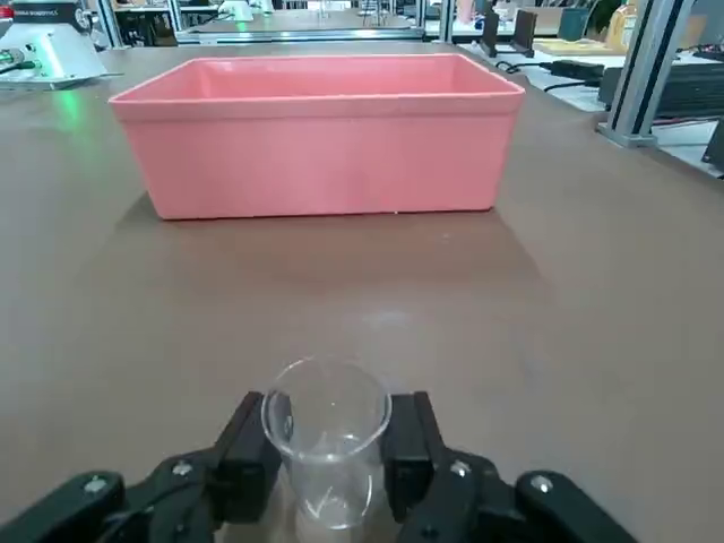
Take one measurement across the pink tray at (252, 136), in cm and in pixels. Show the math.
Real size ≈ 30.0 cm
Edges: (129, 140), (512, 128)
Size in pixels = √((512 − 129)² + (140 − 128)²) = 383 px
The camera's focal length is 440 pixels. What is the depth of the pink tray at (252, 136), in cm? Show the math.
Distance = focal length × real size ÷ size in pixels = 440 × 30.0 ÷ 383 = 34.5 cm
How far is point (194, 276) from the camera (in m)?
0.310
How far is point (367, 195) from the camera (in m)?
0.375
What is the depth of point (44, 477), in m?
0.183
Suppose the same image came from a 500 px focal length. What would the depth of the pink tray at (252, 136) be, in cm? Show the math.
Distance = focal length × real size ÷ size in pixels = 500 × 30.0 ÷ 383 = 39.2 cm
